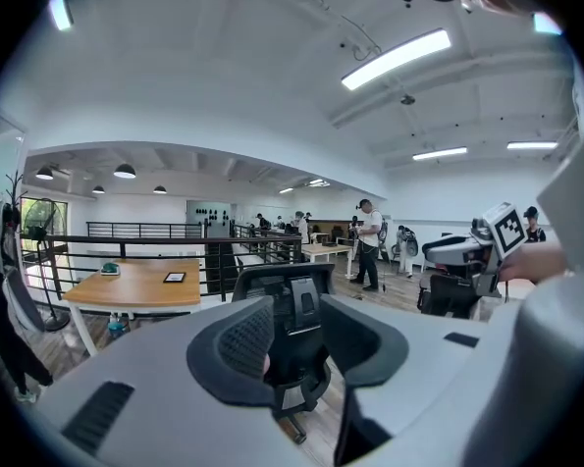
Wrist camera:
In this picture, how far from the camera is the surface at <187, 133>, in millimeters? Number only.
1436
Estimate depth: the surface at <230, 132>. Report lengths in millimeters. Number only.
1726
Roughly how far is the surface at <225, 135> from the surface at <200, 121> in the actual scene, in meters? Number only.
0.406
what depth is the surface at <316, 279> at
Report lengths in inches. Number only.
18.3
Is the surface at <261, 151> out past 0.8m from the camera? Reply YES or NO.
YES
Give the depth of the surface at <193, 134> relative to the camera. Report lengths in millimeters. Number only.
1478
